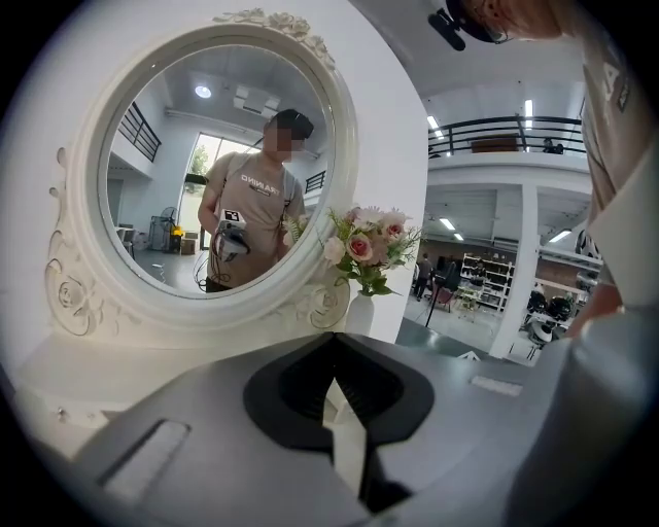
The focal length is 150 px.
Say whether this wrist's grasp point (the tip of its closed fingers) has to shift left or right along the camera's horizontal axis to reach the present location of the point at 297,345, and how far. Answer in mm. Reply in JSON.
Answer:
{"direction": "left", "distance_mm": 28}

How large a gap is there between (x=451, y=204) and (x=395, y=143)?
143.09 inches

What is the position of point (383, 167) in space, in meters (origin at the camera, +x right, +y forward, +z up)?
(0.158, 0.421, 0.286)

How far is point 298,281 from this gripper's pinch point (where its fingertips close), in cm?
19.5

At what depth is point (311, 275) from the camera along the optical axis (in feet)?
1.013

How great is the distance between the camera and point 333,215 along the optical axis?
243mm

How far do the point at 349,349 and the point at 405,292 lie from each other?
76.2 centimetres

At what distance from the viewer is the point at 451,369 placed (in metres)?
0.046

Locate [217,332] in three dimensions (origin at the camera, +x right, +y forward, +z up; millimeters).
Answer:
(-204, 227, -130)

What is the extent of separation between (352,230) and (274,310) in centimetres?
21.0

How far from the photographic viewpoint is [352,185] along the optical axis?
12.69 inches

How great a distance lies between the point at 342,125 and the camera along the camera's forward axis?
0.923ft

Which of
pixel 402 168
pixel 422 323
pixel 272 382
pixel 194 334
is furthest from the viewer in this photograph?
pixel 422 323

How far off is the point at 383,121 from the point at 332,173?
0.313 metres

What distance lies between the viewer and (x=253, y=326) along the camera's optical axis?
266mm

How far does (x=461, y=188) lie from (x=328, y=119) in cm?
290.9

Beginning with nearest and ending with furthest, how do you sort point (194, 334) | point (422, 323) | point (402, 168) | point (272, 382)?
point (272, 382) < point (194, 334) < point (402, 168) < point (422, 323)

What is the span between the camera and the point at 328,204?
0.315 metres

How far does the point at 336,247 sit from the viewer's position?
0.768 ft

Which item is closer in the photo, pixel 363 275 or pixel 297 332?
pixel 363 275

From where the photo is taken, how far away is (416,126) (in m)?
0.583

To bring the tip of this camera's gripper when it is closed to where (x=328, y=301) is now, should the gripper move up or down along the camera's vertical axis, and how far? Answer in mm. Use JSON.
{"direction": "down", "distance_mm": 37}

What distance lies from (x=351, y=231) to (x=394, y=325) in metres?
0.703

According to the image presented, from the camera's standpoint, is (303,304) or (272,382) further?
(303,304)

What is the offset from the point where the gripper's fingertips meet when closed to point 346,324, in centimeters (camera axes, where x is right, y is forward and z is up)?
(2.7, 23.9, -9.8)

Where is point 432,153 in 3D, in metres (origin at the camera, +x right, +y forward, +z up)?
(1.935, 2.319, 2.047)

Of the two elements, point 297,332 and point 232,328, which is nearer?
point 232,328
